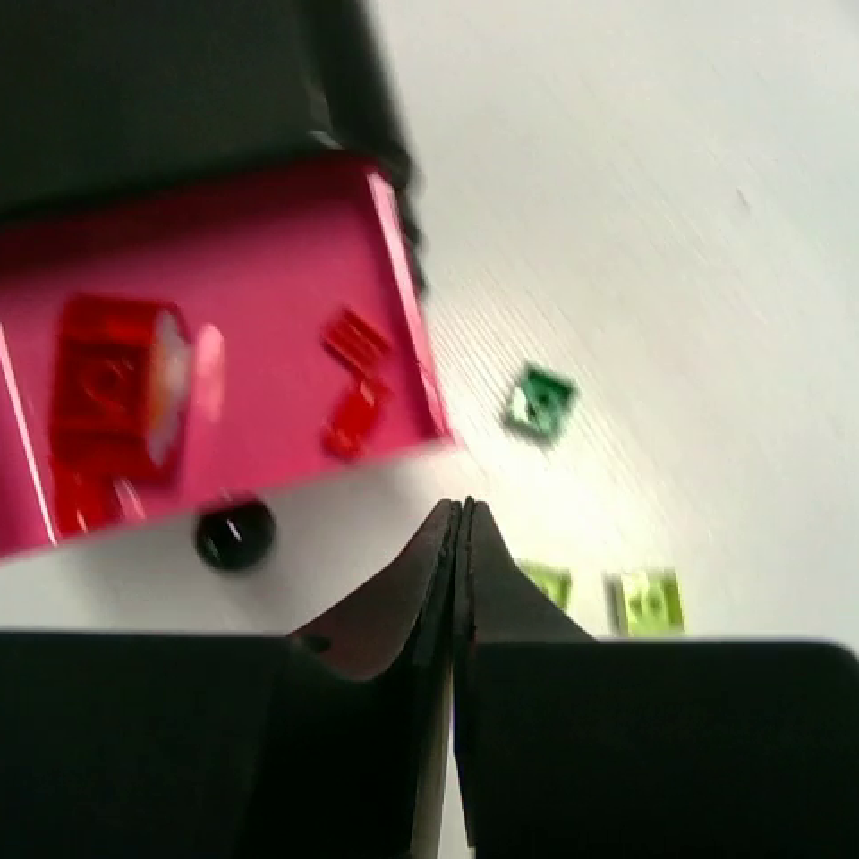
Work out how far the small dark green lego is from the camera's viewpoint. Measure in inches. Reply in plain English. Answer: It's about 15.6 inches away.
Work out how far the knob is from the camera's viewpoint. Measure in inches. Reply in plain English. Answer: It's about 9.9 inches away.
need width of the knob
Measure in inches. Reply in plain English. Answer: Close to 1.1 inches.
